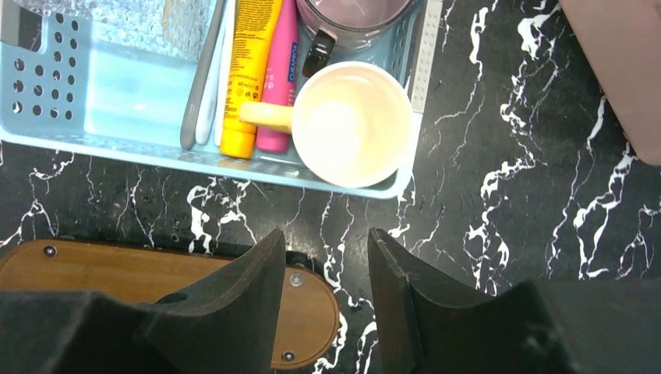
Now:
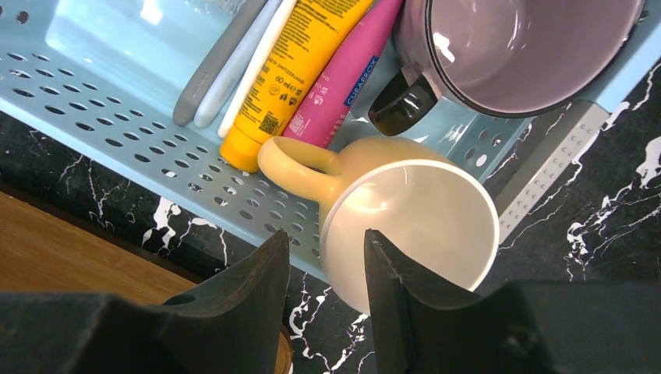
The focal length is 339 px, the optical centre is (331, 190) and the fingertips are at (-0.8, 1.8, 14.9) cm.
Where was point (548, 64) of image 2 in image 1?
out of view
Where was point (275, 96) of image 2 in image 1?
[242, 95]
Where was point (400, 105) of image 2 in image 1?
[314, 55]
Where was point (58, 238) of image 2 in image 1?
[128, 265]
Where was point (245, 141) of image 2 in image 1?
[236, 134]
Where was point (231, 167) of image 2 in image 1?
[233, 158]
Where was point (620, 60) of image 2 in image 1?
out of view
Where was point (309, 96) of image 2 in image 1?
[264, 86]
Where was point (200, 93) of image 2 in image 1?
[194, 118]
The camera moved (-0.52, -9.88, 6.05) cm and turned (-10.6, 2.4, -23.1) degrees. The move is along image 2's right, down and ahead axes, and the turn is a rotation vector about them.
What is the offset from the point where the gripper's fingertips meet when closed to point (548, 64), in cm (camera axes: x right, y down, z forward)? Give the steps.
In image 1: out of view, so can't triangulate
Depth ~ 16.5 cm
Right of the camera ~ 10.7 cm
Down from the camera ~ -6.2 cm
Offset = (right, down, depth) - fingertips = (10.7, -6.2, 16.5) - (-0.8, 1.8, 14.9) = (11.5, -8.0, 1.6) cm
Between the fingers? no
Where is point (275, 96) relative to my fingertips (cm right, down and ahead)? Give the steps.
In image 1: (242, 95)
Lens distortion: small
Corrected for the turn = (242, 95) rotated by (10.6, -2.4, 23.1) degrees = (281, -11)
Disparity in y = -11 - 96 = -107 px
Pixels from centre = -11 - 190 = -201 px
Depth = (focal length * move down - pixels from centre * move ahead) / disparity = (339 * (-9.88) - (-201) * 6.05) / (-107) = (-3349.32 - (-1216.05)) / (-107) = -2133.27 / (-107) = 19.9 cm
Right of the camera = (x - centre x) * depth / focal length = (275 - 331) * 19.9 / 339 = -3.3 cm
Down from the camera = (y - centre y) * depth / focal length = (96 - 190) * 19.9 / 339 = -5.5 cm
Offset = (right, down, depth) - fingertips = (-3.3, -5.5, 19.9) - (-0.8, 1.8, 14.9) = (-2.5, -7.3, 5.0) cm
Between the fingers? no
